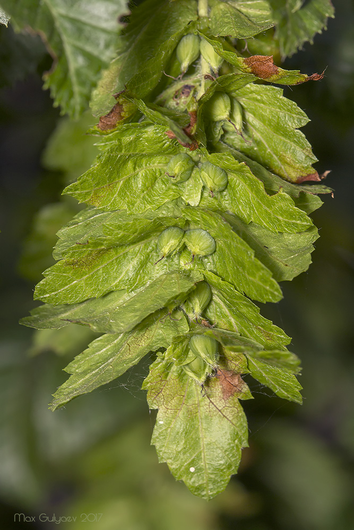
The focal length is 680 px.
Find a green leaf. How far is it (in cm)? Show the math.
Position in the image: (114, 307)
Opposite edges: (22, 323), (192, 288)
Size in pixels = √((192 − 22)² + (323 − 288)²) = 174 px
Real size ≈ 1.9 cm
Depth = focal length × real size / size in pixels = 680 × 1.9 / 174 = 7.4 cm
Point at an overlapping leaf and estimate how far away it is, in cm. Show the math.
Position in the image: (274, 133)
Opposite edges: (244, 87), (305, 180)
Size in pixels = √((305 − 244)² + (180 − 87)²) = 111 px
Real size ≈ 1.3 cm
Depth = focal length × real size / size in pixels = 680 × 1.3 / 111 = 8.0 cm
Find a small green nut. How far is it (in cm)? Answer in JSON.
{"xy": [188, 51], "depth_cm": 7.7}
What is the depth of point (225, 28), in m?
0.08
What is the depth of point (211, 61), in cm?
7.7
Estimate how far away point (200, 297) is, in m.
0.08
